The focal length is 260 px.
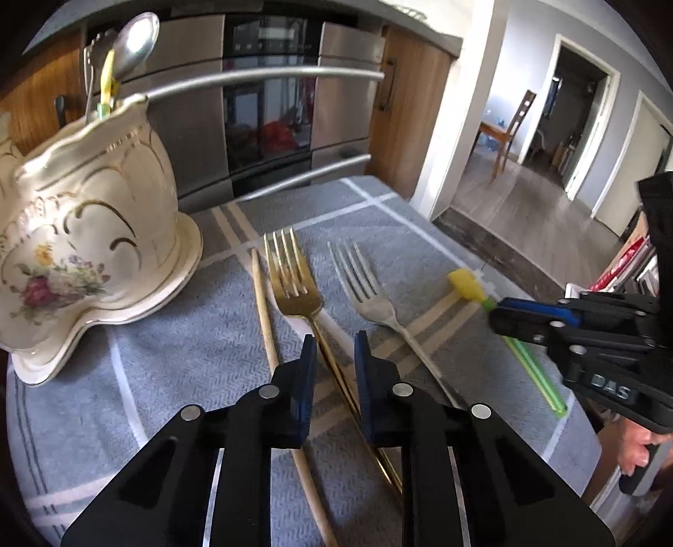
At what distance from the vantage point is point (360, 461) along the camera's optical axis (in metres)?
0.099

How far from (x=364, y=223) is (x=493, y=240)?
3.995 ft

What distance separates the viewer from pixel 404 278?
6.97 inches

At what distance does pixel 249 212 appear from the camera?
205mm

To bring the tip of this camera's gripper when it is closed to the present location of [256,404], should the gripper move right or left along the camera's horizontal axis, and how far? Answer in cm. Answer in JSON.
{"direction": "left", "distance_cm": 2.4}

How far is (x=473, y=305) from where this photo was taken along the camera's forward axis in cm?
16.8

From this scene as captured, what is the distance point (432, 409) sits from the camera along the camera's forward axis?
66 millimetres

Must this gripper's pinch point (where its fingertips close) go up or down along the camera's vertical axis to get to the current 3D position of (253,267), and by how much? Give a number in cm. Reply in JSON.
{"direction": "up", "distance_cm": 4.2}

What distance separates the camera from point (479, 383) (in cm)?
12.9

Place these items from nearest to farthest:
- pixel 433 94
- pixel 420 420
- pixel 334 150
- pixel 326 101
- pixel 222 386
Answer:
1. pixel 420 420
2. pixel 222 386
3. pixel 326 101
4. pixel 334 150
5. pixel 433 94

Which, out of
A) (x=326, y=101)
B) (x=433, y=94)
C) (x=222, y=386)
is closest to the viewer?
(x=222, y=386)

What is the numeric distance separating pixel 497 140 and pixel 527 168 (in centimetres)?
148.0

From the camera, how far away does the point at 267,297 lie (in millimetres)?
155

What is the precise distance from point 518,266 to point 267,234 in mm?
1259

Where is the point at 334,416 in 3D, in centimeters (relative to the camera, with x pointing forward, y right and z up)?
(11.3, -0.1, -6.7)

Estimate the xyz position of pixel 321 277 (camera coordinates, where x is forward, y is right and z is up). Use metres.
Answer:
(0.169, -0.009, 0.001)

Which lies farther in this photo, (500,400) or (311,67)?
(311,67)

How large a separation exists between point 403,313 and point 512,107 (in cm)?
354.1

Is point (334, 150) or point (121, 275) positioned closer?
point (121, 275)

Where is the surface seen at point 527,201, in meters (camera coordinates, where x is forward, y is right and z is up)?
(1.637, 1.570, 0.631)

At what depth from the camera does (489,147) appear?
2483mm

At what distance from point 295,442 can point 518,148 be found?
12.162 feet

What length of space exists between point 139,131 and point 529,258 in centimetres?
151.3

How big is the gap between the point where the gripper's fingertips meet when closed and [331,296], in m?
0.038

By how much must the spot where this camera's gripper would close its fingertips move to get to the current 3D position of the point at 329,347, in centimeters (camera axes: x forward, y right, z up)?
(0.7, -0.4, -0.3)

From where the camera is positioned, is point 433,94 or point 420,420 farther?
point 433,94

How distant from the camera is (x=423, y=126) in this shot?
0.774m
